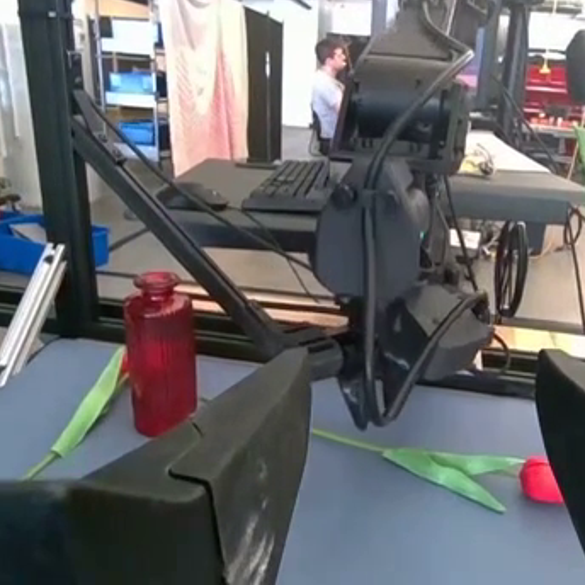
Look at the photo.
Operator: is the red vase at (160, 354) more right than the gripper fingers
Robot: no
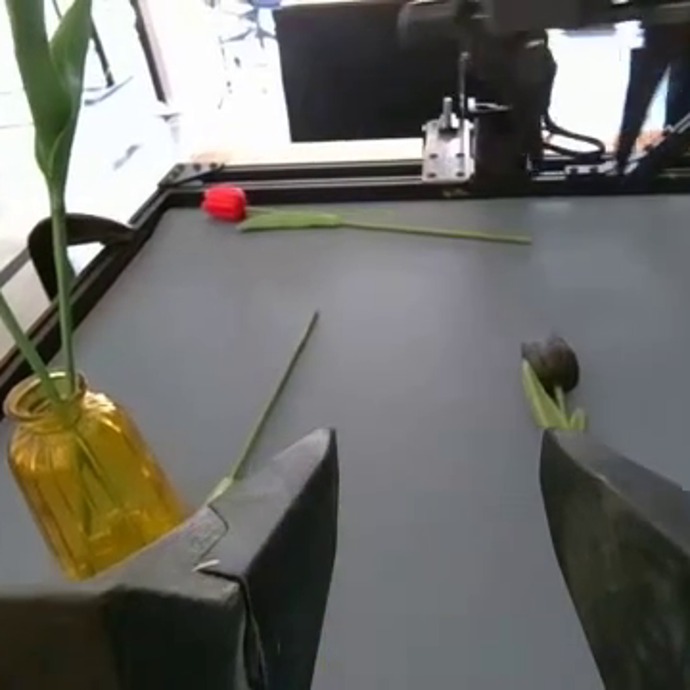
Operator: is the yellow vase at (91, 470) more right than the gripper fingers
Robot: no
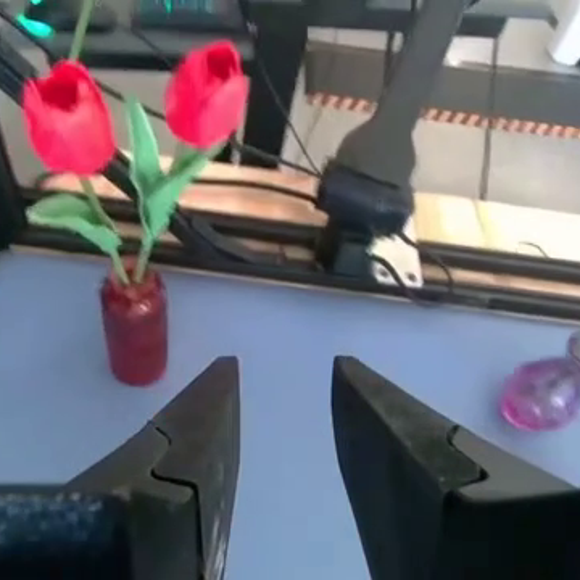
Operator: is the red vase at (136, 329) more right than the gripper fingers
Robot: no
